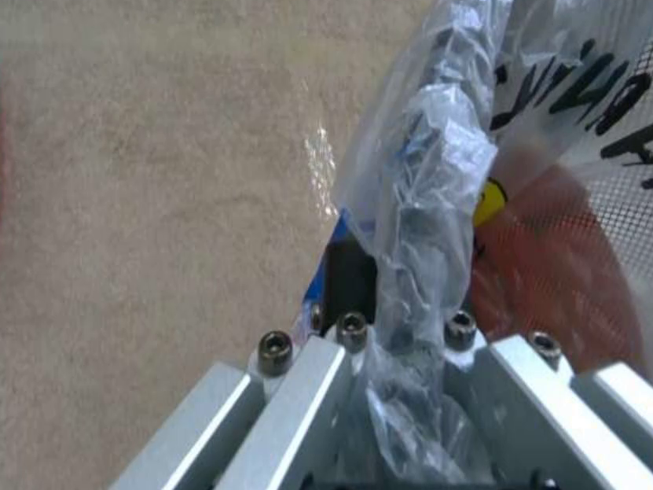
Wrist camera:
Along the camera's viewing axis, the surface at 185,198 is 49.5 centimeters out.
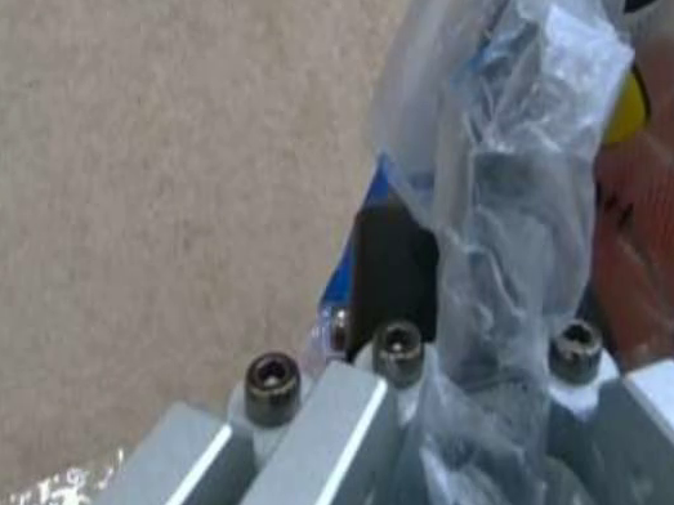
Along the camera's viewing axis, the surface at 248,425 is 9.6 centimeters out.
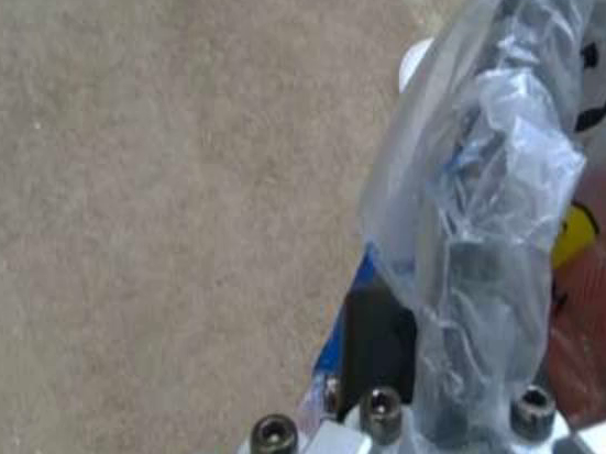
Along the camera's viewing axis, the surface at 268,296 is 50.5 centimeters out.
